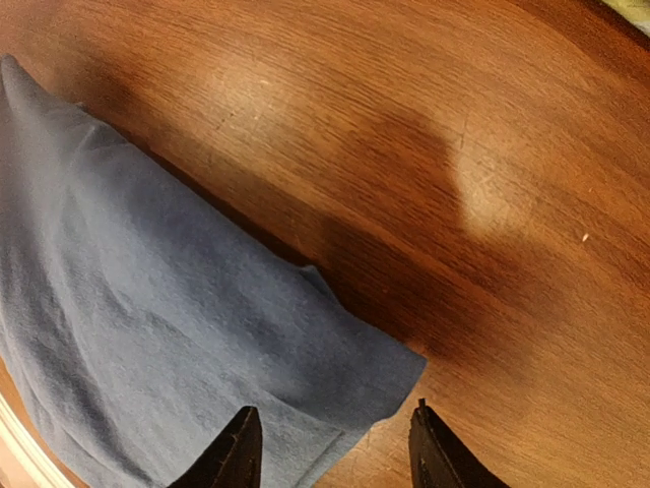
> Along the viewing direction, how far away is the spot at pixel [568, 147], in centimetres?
about 9.2 cm
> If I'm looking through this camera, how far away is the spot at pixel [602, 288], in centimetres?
about 9.3 cm
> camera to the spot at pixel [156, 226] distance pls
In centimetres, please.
about 10.0 cm
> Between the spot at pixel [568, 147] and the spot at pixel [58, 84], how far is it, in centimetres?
about 25.7 cm
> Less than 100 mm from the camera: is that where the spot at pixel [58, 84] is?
no
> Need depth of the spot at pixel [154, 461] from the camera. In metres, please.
about 0.129 m
